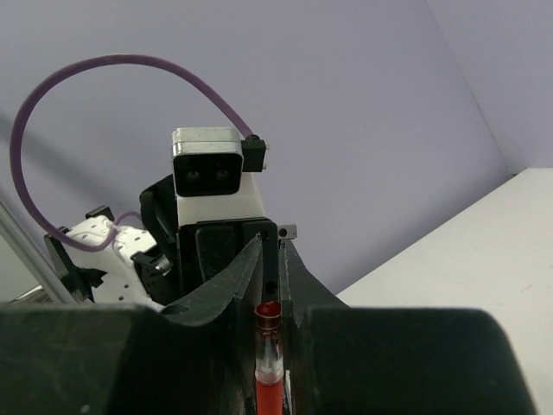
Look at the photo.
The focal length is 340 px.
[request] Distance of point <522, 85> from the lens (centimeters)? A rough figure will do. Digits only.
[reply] 67
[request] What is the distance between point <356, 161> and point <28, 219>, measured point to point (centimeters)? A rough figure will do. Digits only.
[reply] 72
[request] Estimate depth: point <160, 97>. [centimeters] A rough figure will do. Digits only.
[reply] 68
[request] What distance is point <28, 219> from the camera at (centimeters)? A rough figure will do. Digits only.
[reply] 70
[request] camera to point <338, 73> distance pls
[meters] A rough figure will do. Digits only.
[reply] 0.76
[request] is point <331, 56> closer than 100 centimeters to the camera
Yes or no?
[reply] Yes
